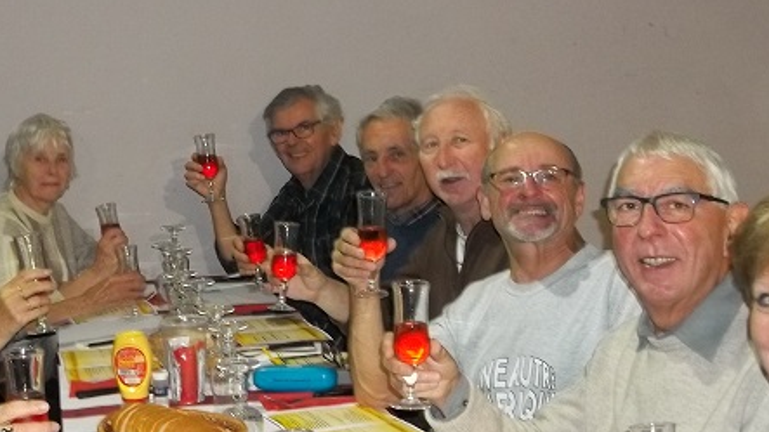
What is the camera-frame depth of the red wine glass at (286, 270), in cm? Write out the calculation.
Edges: (285, 221), (283, 309)
Actual size parallel to the image plane ≈ 16.0 cm
Size in pixels = √((285 - 283)² + (309 - 221)²) = 88 px
Focal length ≈ 1510 px
Distance from the camera = focal length · actual size / size in pixels = 1510 · 16.0 / 88 = 274.5 cm
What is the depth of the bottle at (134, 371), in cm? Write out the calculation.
Edges: (132, 330), (132, 403)
Actual size parallel to the image plane ≈ 14.5 cm
Size in pixels = 403 - 330 = 73 px
Distance from the camera = focal length · actual size / size in pixels = 1510 · 14.5 / 73 = 299.9 cm
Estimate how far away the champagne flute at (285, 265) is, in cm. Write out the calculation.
Edges: (284, 221), (284, 308)
Actual size parallel to the image plane ≈ 15.9 cm
Size in pixels = 308 - 221 = 87 px
Distance from the camera = focal length · actual size / size in pixels = 1510 · 15.9 / 87 = 276.0 cm
